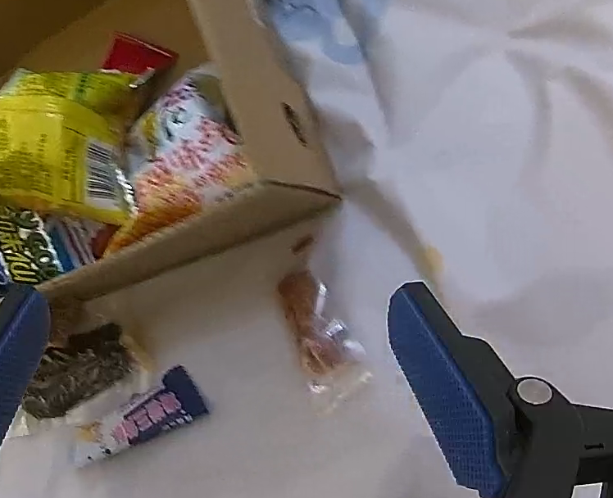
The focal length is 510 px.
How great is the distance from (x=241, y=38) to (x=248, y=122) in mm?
49

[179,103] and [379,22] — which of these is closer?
[179,103]

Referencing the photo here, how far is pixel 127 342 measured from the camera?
25.0cm

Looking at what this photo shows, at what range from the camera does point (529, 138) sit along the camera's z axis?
0.593ft

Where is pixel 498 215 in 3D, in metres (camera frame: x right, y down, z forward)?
(0.073, -0.010, 0.182)

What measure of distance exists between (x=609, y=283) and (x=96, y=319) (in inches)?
9.73

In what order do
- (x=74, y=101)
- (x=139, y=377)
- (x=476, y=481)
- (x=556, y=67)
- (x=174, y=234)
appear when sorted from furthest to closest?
(x=139, y=377) → (x=74, y=101) → (x=556, y=67) → (x=174, y=234) → (x=476, y=481)

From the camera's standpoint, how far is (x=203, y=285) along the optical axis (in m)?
0.239

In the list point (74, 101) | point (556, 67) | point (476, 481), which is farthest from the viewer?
point (74, 101)

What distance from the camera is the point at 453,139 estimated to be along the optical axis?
19.6 centimetres

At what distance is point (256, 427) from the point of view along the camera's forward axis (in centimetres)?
21.5

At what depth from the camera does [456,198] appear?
7.51 inches

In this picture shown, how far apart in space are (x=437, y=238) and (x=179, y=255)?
103 millimetres

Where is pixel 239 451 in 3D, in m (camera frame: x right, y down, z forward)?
(-0.027, 0.093, 0.216)

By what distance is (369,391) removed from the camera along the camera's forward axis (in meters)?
0.198

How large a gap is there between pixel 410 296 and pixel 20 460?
287 millimetres

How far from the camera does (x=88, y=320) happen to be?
26.3 cm

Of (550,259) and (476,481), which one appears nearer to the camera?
(476,481)

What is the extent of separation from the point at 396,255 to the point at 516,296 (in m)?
0.052

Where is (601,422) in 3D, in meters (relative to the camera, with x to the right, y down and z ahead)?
(0.056, 0.034, 0.079)

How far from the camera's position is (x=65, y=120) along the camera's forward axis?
19.8 cm

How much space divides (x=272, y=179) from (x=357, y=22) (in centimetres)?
12.3

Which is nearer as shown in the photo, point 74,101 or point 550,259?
point 550,259
